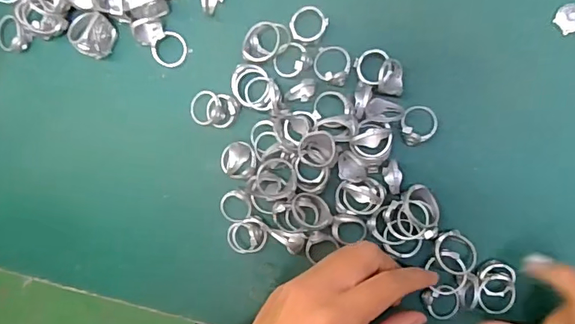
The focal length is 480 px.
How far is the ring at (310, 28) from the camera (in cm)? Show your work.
Edge pixels: (288, 24), (328, 24)
Physical span: about 2.4 cm
Span in pixels = 328 - 288 = 40 px
Depth = focal length * physical span / span in pixels = 480 * 2.4 / 40 = 28.8 cm
